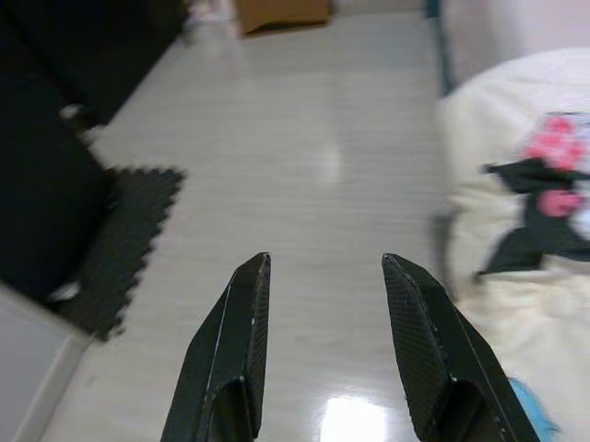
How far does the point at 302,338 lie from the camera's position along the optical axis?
83.4cm

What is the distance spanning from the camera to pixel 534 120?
47.8cm

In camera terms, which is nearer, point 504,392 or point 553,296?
point 504,392

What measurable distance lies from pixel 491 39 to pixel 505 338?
57.0 centimetres

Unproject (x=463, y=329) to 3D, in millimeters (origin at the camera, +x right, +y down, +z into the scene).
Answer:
(34, 22, 77)

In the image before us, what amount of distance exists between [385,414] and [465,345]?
0.753m

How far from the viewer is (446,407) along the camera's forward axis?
0.072 metres

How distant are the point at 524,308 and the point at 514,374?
0.064m

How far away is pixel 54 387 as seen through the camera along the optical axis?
2.706 ft

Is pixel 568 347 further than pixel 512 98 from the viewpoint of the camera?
No

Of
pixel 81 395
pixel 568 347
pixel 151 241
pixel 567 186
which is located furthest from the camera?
pixel 151 241

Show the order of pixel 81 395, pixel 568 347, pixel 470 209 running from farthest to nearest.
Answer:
pixel 81 395
pixel 470 209
pixel 568 347

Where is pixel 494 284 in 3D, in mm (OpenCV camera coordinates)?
(215, 69, 413)

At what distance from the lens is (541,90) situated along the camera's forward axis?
0.499 m

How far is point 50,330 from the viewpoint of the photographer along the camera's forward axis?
31.80 inches

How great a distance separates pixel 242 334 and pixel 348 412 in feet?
2.483

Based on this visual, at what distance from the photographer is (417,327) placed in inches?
3.23

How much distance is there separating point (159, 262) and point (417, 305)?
3.299 feet

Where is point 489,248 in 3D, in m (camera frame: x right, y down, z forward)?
(0.225, 0.032, 0.443)

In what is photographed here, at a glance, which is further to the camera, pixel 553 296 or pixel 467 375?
pixel 553 296

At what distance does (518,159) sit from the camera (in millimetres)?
463

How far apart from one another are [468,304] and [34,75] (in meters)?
0.994

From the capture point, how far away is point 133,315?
928mm
